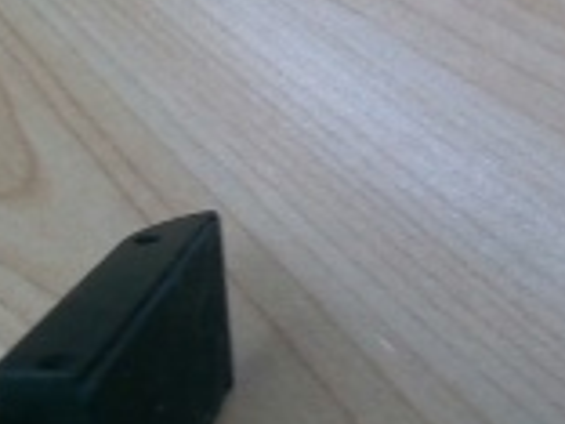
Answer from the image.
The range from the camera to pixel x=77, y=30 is 14.1 cm.
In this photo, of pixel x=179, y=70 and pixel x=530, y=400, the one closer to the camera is pixel x=530, y=400.
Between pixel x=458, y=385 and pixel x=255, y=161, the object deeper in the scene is pixel x=255, y=161.
